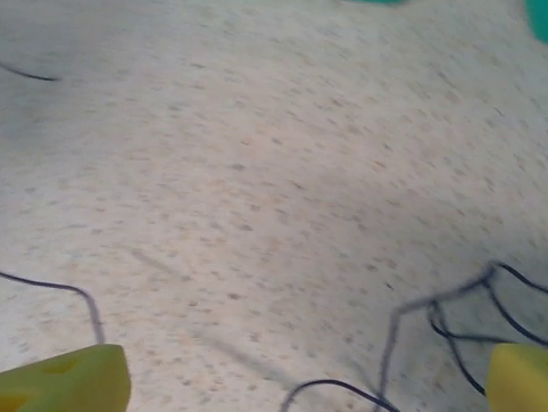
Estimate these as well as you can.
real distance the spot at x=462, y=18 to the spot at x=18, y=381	10.4 inches
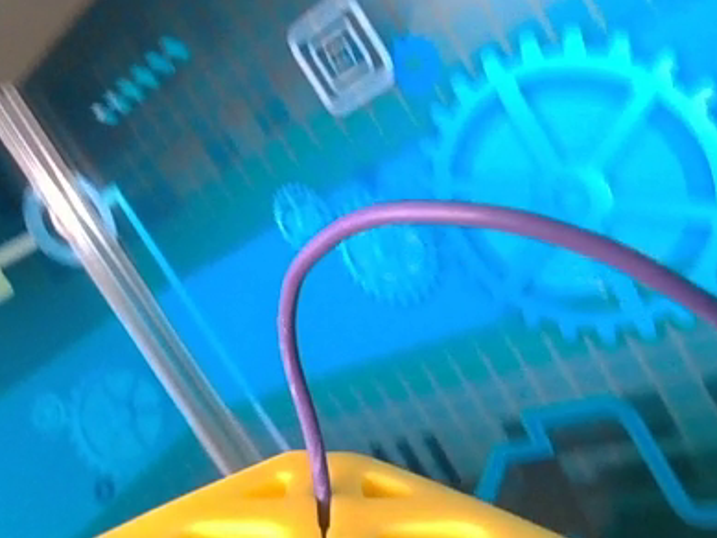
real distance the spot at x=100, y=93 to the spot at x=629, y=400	27.3 inches
